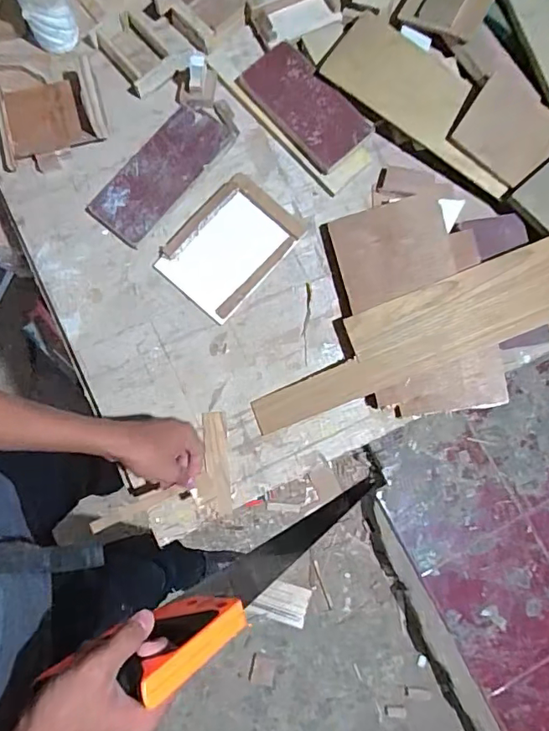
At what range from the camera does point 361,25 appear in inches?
30.20

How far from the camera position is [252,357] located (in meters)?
0.720

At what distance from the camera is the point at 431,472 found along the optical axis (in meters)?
1.291

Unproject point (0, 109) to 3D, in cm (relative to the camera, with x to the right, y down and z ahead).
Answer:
(-41.2, -38.6, 75.2)

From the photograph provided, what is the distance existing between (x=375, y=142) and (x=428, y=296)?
0.814 ft

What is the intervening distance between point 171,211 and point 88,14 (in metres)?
0.370

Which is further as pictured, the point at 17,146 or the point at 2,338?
the point at 2,338

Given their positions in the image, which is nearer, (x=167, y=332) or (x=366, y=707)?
(x=167, y=332)

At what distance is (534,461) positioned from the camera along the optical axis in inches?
51.49

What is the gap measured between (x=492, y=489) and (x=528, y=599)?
0.267m

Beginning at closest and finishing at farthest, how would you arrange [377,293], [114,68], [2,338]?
[377,293], [114,68], [2,338]

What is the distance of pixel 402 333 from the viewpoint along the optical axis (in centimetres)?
69.4

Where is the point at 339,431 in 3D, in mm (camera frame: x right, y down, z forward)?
(89, 91, 708)

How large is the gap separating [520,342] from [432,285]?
0.141 meters

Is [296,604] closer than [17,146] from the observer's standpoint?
No

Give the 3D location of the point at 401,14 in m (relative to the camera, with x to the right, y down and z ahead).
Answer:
(0.191, -0.528, 0.771)

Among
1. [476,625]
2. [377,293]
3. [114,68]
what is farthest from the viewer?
[476,625]

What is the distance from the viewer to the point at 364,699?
1.300m

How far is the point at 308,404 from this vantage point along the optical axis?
699 mm

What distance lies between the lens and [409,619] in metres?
1.275

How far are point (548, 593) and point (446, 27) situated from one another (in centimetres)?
123.3

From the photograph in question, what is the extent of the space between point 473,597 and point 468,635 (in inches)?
3.49

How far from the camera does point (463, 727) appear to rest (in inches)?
50.50
